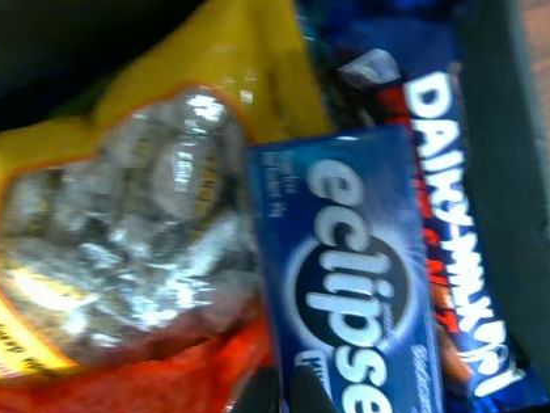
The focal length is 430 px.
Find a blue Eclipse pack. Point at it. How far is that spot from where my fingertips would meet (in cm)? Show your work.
Where the fingertips would meet: at (277, 387), depth: about 9.5 cm
Blue Eclipse pack: at (338, 220), depth: about 9.5 cm
Forward = object depth - fingertip depth = 9.5 - 9.5 = 0.0 cm
Right of the fingertips: about 1.4 cm
Down from the fingertips: about -3.7 cm
Straight-line distance = sqrt(forward^2 + right^2 + down^2) = sqrt(0.0^2 + 1.4^2 + (-3.7)^2) = 4.0 cm
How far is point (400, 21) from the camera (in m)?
0.097
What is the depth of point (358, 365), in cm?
9.5
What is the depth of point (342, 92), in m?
0.105
